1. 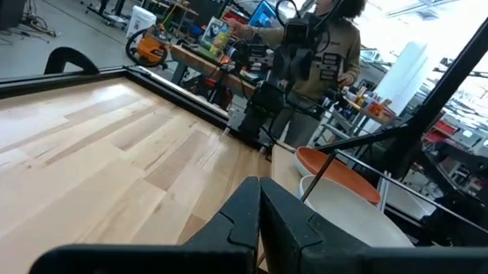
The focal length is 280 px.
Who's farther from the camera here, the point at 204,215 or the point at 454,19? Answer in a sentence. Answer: That would be the point at 454,19.
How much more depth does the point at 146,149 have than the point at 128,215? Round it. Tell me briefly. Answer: Roughly 15 cm farther from the camera.
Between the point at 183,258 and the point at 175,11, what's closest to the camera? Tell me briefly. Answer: the point at 183,258
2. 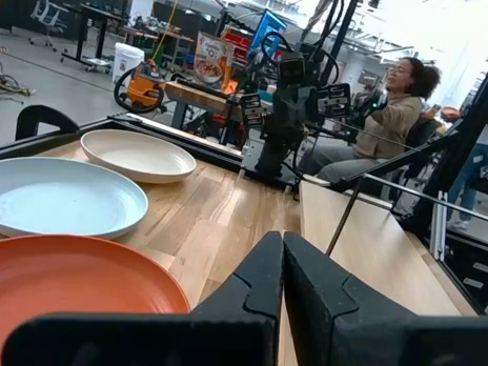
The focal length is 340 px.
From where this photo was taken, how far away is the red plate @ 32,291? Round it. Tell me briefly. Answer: Depth: 30 cm.
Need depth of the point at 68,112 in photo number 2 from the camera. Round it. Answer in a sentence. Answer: The camera is 337 cm from the point at 68,112 in photo number 2.
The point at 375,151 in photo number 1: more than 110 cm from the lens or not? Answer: no
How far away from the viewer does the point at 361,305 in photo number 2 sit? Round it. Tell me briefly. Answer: 6 cm, roughly.
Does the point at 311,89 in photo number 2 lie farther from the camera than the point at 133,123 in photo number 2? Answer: no
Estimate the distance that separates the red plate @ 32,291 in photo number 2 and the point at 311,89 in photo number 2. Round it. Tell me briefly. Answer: About 46 cm, straight-line.
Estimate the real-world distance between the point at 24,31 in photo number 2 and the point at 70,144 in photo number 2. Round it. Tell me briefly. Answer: Best guess: 620 cm.
